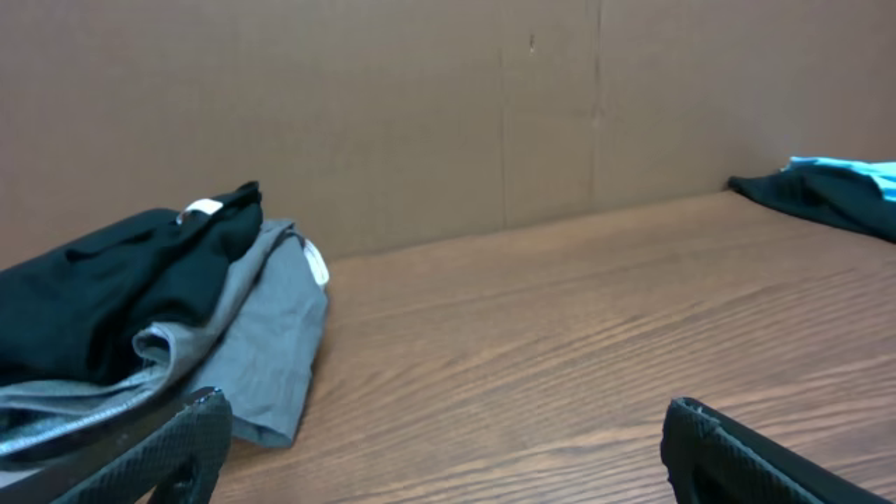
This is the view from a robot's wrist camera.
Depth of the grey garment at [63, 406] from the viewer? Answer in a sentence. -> The camera sees the grey garment at [63, 406] at a depth of 11.4 inches.
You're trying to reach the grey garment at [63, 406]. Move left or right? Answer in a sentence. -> The lateral correction needed for the grey garment at [63, 406] is to the left.
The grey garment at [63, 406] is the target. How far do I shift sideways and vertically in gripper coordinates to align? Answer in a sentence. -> The sideways and vertical offset from the gripper's axis to the grey garment at [63, 406] is 9.7 inches left and 5.6 inches down.
